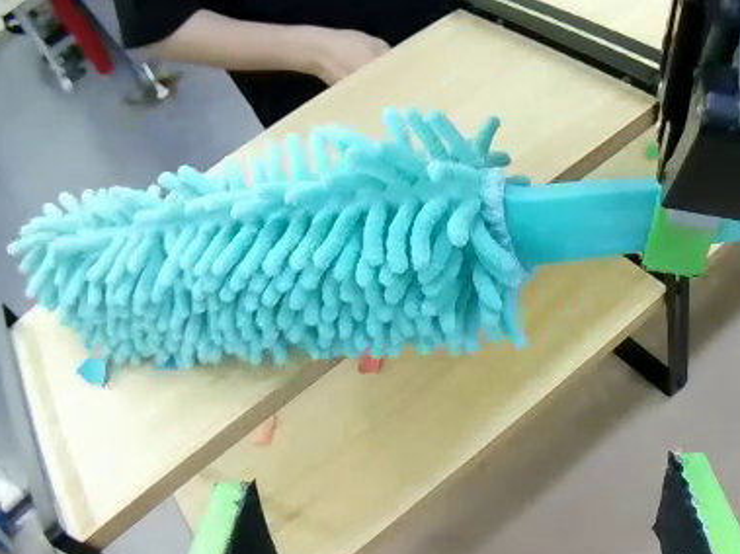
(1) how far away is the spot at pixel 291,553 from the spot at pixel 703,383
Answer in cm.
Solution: 40.3
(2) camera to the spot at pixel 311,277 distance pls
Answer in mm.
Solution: 273
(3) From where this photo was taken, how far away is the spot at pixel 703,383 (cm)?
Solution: 60.4
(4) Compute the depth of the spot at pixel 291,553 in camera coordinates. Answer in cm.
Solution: 47.1
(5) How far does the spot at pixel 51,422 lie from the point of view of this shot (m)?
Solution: 0.379
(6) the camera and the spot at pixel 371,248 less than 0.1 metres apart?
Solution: No
